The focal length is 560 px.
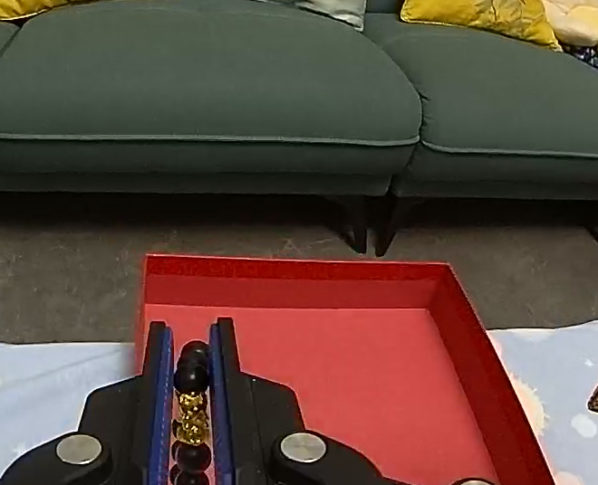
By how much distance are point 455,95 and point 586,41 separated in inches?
23.00

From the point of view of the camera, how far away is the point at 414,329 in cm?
44.4

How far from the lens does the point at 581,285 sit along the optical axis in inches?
47.38

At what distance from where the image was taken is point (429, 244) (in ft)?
4.00

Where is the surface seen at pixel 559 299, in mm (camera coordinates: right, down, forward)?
(582, 131, 1150)

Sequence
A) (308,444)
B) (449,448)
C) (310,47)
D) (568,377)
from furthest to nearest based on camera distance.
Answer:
(310,47) > (568,377) > (449,448) > (308,444)

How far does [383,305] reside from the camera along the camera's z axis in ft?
1.49

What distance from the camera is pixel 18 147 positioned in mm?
752

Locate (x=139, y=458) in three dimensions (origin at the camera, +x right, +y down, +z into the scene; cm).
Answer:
(-2.2, 3.2, 7.5)

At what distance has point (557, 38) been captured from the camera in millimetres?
1239

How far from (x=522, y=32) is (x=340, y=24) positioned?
471 millimetres

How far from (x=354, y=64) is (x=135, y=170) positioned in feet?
1.37

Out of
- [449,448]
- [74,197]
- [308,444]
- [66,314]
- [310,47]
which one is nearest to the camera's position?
[308,444]

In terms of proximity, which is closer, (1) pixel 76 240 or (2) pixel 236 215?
(1) pixel 76 240

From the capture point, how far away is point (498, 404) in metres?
0.36

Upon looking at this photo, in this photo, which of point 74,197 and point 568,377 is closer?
point 568,377

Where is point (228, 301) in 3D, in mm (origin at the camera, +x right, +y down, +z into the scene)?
(-52, 45, 422)

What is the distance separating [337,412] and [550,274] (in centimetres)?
101.3

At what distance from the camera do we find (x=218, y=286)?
41.1cm

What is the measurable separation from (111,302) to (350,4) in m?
0.79

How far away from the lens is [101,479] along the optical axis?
6.9 centimetres

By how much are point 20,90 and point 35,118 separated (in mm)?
53

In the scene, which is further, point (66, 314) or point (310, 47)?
point (310, 47)
